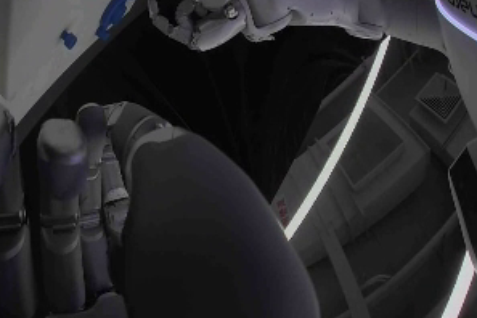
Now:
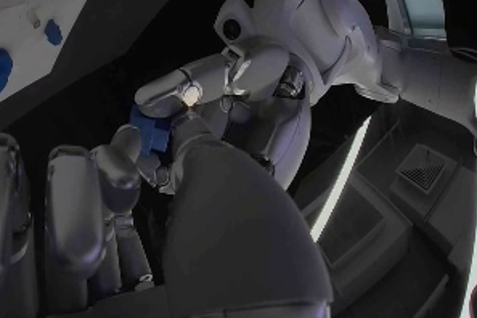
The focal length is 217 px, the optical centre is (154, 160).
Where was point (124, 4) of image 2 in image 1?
out of view
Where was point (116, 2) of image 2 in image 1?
out of view
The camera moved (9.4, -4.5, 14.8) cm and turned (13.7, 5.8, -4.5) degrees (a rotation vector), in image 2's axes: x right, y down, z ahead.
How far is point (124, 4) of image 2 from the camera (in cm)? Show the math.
In image 1: out of view, so can't triangulate
Depth by eye ≈ 37.1 cm
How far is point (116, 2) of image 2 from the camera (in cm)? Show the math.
In image 1: out of view, so can't triangulate
Depth by eye ≈ 33.7 cm
